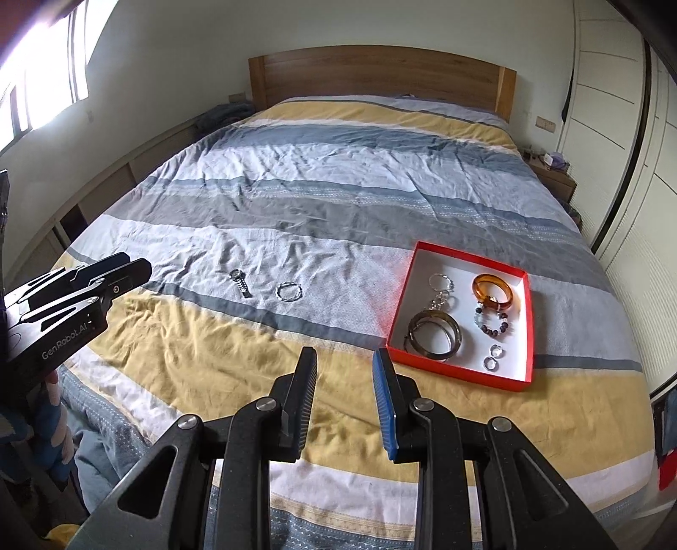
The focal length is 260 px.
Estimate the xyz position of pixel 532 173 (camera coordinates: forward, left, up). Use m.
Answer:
(0.817, -0.801, 0.488)

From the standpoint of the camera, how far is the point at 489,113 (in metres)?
1.156

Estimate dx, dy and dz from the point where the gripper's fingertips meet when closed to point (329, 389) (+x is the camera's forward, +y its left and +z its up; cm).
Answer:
(17.3, 2.0, -8.8)

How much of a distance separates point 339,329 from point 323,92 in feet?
5.869

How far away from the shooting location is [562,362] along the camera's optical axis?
28.9cm

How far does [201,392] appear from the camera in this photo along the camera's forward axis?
288mm

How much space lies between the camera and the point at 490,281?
0.398 m

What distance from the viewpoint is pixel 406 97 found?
4.146 ft

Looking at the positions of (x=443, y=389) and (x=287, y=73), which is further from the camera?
(x=287, y=73)

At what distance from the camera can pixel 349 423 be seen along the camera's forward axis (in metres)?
0.277

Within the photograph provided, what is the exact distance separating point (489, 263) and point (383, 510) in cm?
39.3

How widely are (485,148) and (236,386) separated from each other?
4.371ft

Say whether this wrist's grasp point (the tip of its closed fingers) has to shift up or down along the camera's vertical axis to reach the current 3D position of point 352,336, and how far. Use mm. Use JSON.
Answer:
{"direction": "down", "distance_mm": 30}

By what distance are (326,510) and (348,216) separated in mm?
520

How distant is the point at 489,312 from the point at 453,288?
0.072 metres

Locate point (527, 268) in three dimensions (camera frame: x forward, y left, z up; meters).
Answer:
(0.425, -0.362, 0.040)

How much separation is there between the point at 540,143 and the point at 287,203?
6.427ft

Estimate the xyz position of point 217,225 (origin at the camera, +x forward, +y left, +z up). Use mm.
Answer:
(540, 294, 144)

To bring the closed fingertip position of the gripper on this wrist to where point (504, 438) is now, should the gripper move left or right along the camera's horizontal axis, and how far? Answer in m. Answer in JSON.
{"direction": "right", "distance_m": 0.045}

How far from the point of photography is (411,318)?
369 millimetres

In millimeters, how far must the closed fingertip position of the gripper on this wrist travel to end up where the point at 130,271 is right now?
158

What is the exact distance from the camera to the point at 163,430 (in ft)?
0.794

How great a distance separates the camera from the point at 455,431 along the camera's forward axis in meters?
0.062

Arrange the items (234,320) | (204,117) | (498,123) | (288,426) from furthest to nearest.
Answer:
(204,117), (498,123), (234,320), (288,426)

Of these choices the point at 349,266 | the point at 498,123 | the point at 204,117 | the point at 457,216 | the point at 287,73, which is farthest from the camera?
the point at 204,117

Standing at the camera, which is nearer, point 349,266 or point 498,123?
point 349,266

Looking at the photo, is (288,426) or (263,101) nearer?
(288,426)
